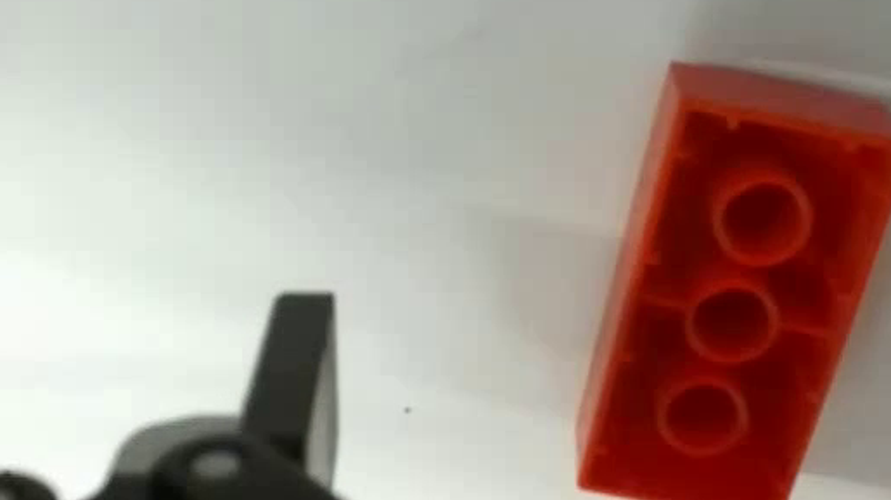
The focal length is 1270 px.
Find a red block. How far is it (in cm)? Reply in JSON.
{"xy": [777, 154], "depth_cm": 17.6}
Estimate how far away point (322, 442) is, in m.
0.14
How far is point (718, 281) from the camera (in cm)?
18.0
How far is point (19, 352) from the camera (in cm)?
22.2
